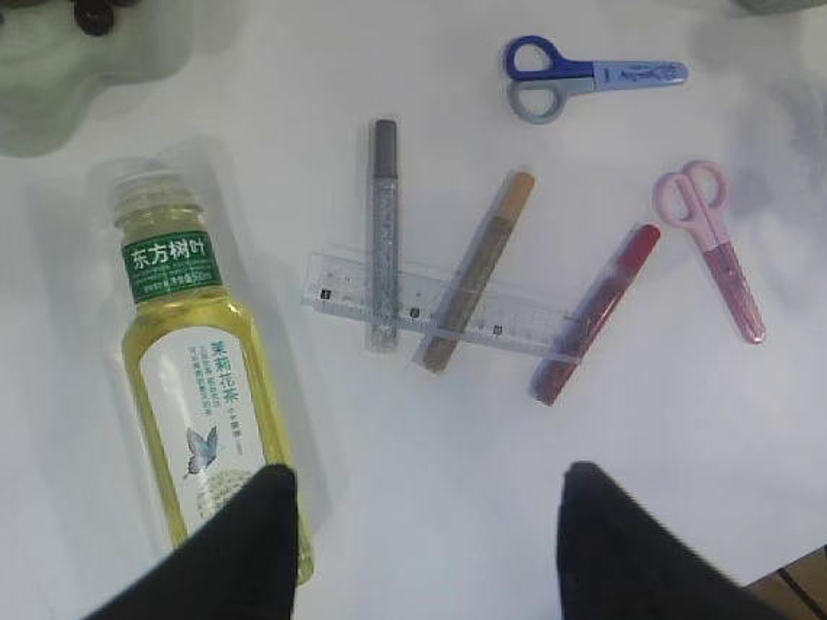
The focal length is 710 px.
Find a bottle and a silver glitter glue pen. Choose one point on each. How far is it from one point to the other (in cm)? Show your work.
Bottle: pixel (199, 373), depth ≈ 32.1 cm
Silver glitter glue pen: pixel (385, 235), depth ≈ 39.7 cm
Difference in the image plane ≈ 10.7 cm
Depth difference = 39.7 − 32.1 = 7.6 cm
Distance = √(difference in the image plane² + depth difference²) = √(10.7² + 7.6²) = 13.1 cm
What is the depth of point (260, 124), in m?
0.39
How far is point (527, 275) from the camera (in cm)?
43.0
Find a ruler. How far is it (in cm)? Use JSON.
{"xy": [508, 323], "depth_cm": 41.6}
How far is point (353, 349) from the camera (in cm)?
40.1
